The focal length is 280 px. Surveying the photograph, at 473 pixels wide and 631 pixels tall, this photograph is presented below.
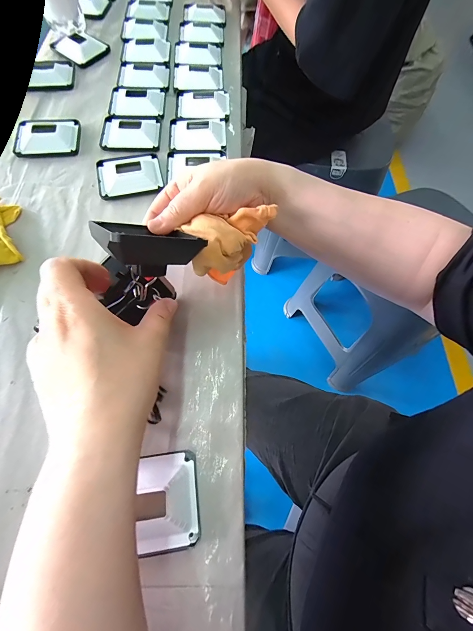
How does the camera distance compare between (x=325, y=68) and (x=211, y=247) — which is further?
(x=325, y=68)

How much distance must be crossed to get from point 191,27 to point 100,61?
0.590 feet

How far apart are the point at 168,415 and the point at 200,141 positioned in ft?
1.178

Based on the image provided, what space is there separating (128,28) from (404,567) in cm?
79.9

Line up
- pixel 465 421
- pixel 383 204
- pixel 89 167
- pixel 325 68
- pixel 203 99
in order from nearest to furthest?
1. pixel 465 421
2. pixel 383 204
3. pixel 89 167
4. pixel 203 99
5. pixel 325 68

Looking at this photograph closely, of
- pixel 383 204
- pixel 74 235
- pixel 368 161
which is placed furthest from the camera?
pixel 368 161

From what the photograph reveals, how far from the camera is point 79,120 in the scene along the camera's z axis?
0.415 m

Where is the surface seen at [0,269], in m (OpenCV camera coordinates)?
(-0.255, -0.050, 0.307)

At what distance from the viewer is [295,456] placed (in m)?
0.425

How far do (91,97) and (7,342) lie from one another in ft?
1.295

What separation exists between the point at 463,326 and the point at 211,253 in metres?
0.242

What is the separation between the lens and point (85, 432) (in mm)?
138

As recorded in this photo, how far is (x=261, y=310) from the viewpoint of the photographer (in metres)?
1.116

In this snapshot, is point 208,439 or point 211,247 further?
point 208,439

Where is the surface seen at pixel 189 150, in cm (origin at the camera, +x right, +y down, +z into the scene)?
(-6.5, -22.7, 39.1)

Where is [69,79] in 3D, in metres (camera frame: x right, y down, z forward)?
(-0.262, -0.369, 0.447)

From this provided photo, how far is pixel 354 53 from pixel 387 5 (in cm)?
7.1

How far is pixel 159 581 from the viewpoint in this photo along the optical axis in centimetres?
20.8

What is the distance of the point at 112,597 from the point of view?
0.119m

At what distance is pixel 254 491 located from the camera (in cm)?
83.5

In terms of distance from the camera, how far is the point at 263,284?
3.628 feet

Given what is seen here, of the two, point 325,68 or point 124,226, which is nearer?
point 124,226

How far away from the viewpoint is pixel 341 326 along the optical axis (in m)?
0.869
